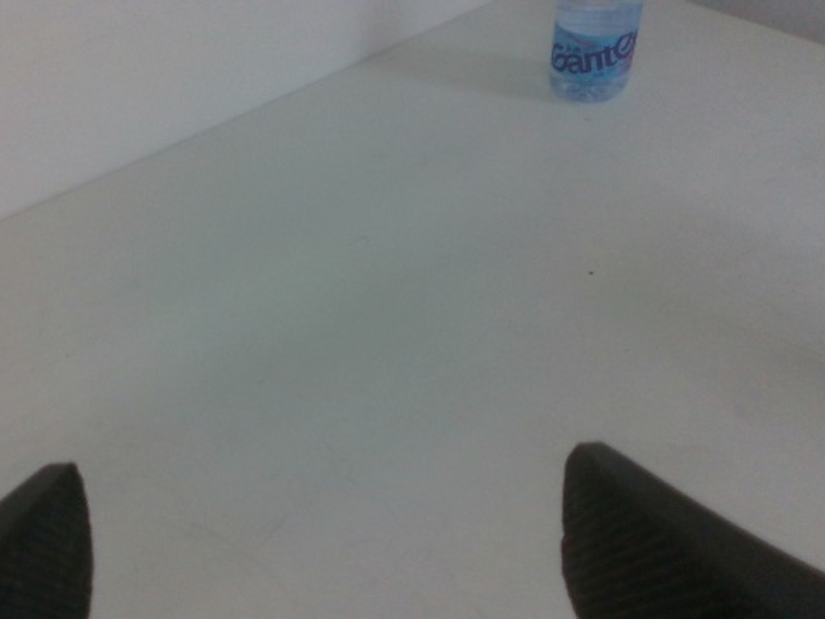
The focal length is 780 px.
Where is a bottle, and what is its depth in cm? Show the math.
Location: (602, 66)
Edges: (552, 50), (633, 50)
Size in the image = 633 - 552 = 81 px
Real size: about 6.2 cm
Distance = focal length * real size / size in the image = 780 * 6.2 / 81 = 59.7 cm
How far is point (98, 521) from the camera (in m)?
0.42
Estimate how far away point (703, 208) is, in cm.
53.7
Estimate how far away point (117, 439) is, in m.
0.46
